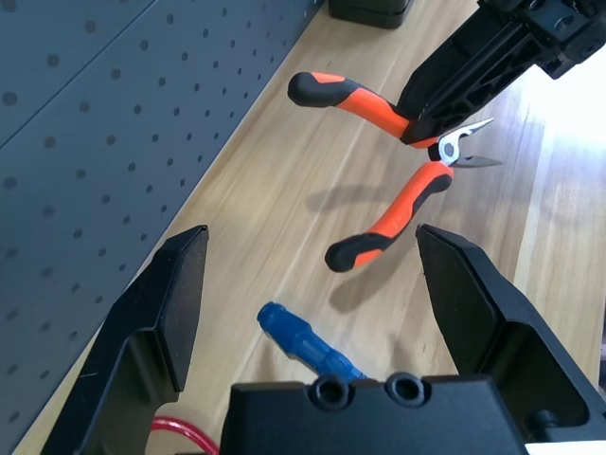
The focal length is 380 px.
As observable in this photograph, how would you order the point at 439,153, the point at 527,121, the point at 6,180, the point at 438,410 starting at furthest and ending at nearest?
1. the point at 527,121
2. the point at 439,153
3. the point at 6,180
4. the point at 438,410

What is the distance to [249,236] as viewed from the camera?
0.28 metres

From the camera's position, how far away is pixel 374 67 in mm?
357

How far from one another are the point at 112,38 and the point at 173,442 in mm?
227

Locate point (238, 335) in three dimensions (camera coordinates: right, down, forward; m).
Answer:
(-0.043, 0.070, 0.249)

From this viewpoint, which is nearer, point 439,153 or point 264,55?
point 439,153

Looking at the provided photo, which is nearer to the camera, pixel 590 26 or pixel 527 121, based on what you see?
pixel 590 26

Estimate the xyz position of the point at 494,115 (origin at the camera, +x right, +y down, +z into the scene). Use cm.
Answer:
(16.5, -9.8, 31.6)

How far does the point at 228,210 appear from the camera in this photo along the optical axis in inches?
11.43

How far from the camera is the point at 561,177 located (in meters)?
0.28

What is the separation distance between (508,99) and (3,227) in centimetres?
37.1

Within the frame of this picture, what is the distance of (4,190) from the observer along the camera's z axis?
0.16m

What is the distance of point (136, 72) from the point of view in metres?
0.20

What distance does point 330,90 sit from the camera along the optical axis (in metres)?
0.20

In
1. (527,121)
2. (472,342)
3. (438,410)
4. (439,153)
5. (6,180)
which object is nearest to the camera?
(438,410)

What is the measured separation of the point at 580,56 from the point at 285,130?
0.691ft

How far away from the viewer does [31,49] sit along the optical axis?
15.1cm

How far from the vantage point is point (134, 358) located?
78 millimetres

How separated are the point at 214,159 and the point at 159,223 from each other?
0.07 m

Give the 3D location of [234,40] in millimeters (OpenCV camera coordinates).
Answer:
(-51, -143, 279)

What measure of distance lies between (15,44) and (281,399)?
17.1 cm

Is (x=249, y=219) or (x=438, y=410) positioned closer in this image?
(x=438, y=410)
